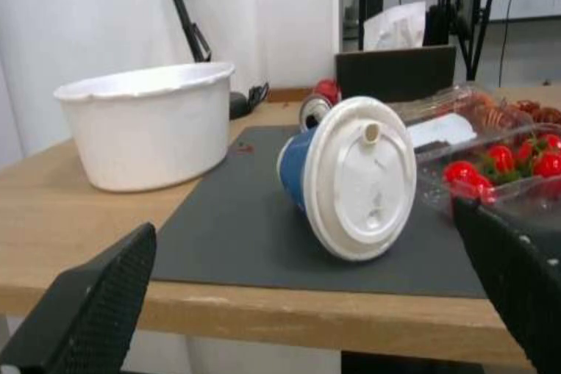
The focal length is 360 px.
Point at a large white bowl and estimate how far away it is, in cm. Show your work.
Location: (148, 127)
Edge pixels: (75, 140), (228, 116)
Size in the image = sqrt((228 - 75)^2 + (140 - 116)^2) = 155 px
Real size: about 17.9 cm
Distance from the camera = focal length * real size / size in the image = 360 * 17.9 / 155 = 41.6 cm
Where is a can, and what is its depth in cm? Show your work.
Location: (346, 171)
Edge pixels: (306, 215), (411, 144)
Size in the image = sqrt((411 - 306)^2 + (215 - 144)^2) = 127 px
Real size: about 8.8 cm
Distance from the camera = focal length * real size / size in the image = 360 * 8.8 / 127 = 24.9 cm
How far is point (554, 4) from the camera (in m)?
2.226
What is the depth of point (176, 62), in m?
0.886
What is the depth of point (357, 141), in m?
0.244
